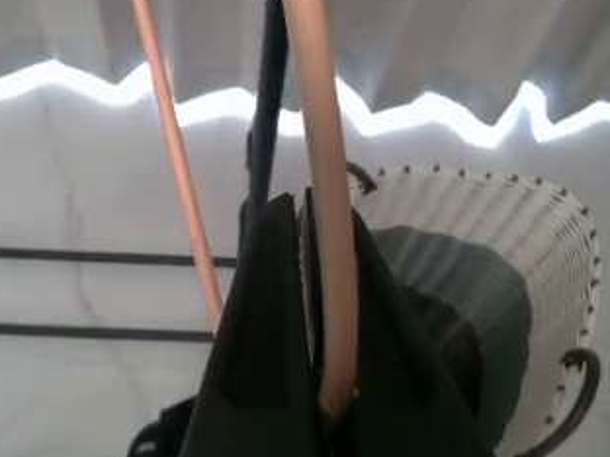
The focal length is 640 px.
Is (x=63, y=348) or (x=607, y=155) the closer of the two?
(x=63, y=348)

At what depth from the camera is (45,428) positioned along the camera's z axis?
997 mm

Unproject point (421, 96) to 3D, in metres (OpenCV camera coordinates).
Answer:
(0.245, -0.284, 1.375)

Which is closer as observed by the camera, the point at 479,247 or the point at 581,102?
the point at 479,247

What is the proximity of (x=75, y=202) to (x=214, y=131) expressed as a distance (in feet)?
1.028

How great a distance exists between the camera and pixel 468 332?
1.028 metres

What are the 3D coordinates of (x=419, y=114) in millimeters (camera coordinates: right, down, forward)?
(240, -245, 1371)

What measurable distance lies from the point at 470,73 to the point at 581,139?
0.980ft

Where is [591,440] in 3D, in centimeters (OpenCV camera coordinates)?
(49.1, 36.6, 112.6)

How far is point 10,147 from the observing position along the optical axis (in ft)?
3.942

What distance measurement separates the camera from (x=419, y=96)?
137.5 centimetres

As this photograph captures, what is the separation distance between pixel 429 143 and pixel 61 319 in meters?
0.812

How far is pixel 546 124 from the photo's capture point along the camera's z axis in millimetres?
1418

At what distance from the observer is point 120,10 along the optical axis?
45.24 inches

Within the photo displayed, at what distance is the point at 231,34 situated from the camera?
1228 mm

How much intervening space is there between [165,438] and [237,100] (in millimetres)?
885

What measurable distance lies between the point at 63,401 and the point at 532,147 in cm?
106.3

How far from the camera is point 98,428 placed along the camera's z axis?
3.323ft

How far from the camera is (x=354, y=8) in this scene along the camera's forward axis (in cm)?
121.1

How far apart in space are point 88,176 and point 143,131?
0.147m

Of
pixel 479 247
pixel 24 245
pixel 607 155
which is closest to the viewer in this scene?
pixel 479 247

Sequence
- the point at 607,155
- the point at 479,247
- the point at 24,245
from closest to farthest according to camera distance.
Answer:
1. the point at 479,247
2. the point at 24,245
3. the point at 607,155
